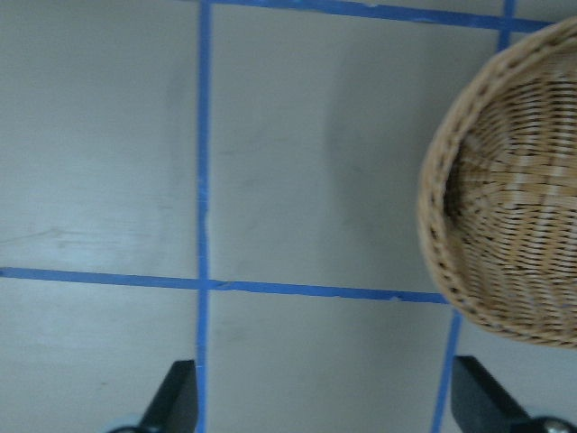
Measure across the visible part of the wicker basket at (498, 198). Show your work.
Real size ~ 20.0 cm
Opposite edges: (497, 55), (497, 332)
Apparent size = 332 - 55 = 277 px
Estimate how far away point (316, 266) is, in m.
0.38
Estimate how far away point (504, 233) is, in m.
0.36
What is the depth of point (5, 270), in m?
0.37
